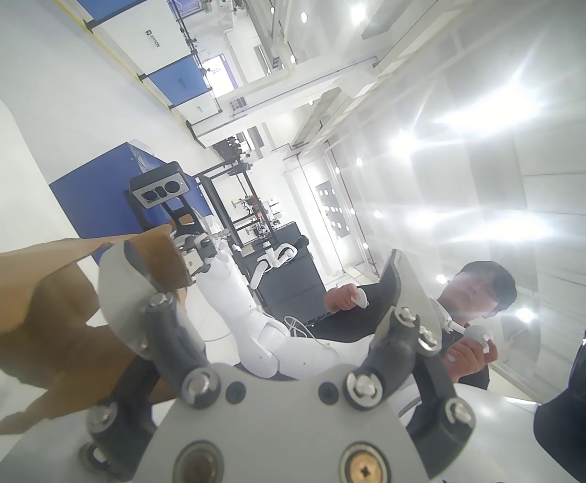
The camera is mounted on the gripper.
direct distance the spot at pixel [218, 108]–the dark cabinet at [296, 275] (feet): 14.8
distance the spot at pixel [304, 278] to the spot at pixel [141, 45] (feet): 15.6
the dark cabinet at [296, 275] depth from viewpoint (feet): 14.6
